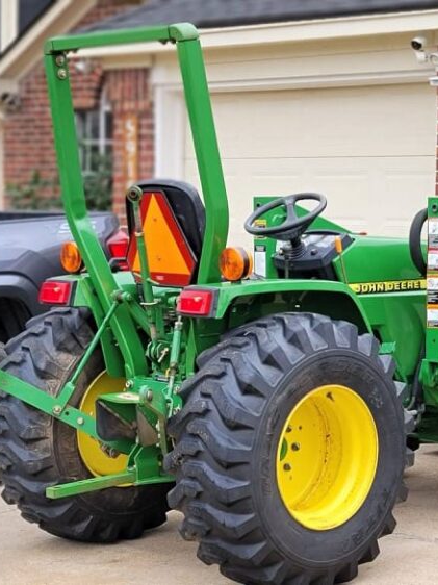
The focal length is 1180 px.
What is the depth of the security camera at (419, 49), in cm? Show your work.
Opposite edges: (418, 36), (420, 62)
True size ≈ 19.1 cm
Size in the image = √((420 − 418)² + (62 − 36)²) = 26 px
Distance from the camera = focal length × true size ÷ size in the image = 1180 × 19.1 ÷ 26 = 866.8 cm
